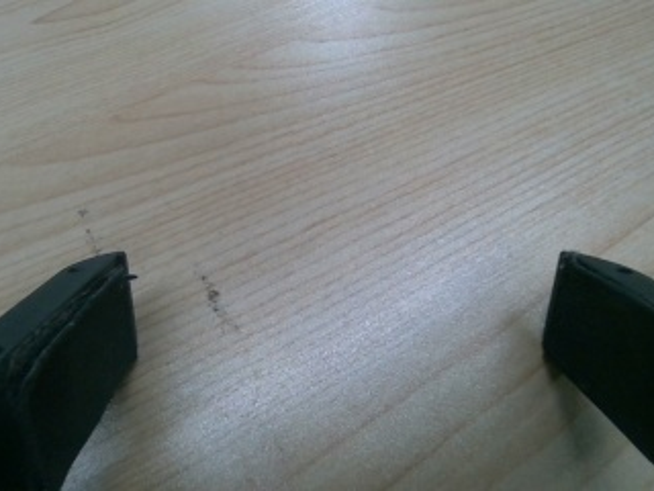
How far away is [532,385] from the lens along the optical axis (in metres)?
0.097

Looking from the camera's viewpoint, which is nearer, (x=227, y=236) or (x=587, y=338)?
(x=587, y=338)

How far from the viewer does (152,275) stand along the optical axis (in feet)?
0.336

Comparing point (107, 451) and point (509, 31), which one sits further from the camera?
point (509, 31)

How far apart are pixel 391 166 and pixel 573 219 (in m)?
0.047

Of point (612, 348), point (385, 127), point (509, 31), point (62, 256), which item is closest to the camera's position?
point (612, 348)

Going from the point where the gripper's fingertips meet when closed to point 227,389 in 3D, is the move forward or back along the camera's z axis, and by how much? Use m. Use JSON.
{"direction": "back", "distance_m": 0.022}

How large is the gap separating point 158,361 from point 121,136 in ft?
0.215

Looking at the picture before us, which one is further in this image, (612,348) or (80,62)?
(80,62)

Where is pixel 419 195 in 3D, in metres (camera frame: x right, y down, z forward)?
(0.024, -0.013, 0.117)

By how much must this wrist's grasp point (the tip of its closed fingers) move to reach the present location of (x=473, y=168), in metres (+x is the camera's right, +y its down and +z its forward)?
(0.039, -0.028, 0.008)

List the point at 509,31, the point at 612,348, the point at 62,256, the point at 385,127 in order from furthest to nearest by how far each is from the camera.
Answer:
the point at 509,31 > the point at 385,127 > the point at 62,256 > the point at 612,348

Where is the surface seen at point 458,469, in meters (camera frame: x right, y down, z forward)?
(0.026, 0.044, 0.088)

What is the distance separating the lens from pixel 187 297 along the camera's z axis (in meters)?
0.100

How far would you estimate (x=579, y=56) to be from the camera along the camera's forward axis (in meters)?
0.144

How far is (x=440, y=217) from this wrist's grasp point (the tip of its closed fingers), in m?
0.032

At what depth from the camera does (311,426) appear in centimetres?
9.0

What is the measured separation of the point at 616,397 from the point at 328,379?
0.050m

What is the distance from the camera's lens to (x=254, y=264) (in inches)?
4.14

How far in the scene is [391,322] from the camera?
0.331 feet

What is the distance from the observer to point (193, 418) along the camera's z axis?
89mm

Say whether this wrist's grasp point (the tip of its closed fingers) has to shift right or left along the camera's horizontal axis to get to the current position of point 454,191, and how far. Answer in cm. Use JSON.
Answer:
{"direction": "right", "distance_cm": 3.3}

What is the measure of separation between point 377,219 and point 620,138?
0.074 metres

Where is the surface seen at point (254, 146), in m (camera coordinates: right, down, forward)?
(-0.020, -0.027, 0.121)

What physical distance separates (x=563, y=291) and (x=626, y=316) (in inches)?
0.51

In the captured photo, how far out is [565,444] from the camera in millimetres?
92

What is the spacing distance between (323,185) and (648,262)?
80 mm
